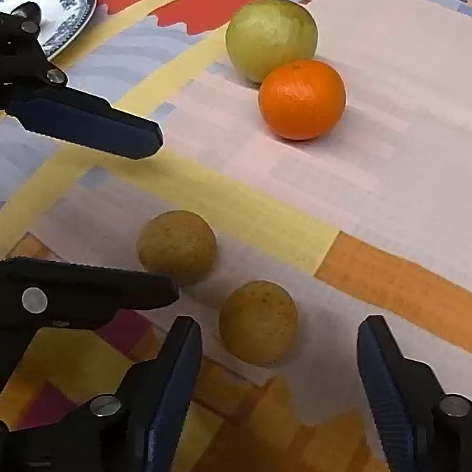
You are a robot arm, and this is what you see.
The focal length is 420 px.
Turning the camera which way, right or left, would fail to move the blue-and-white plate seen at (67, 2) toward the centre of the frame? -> Right
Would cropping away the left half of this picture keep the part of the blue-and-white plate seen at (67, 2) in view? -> No
